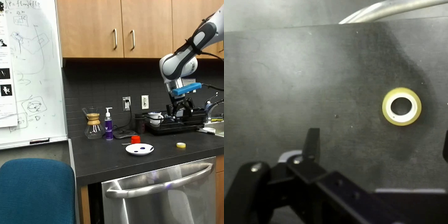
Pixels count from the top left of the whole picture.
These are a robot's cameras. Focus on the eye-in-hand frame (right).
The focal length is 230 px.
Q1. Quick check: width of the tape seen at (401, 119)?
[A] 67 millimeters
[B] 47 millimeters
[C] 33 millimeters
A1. B

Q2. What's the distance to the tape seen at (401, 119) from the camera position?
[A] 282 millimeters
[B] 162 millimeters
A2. A

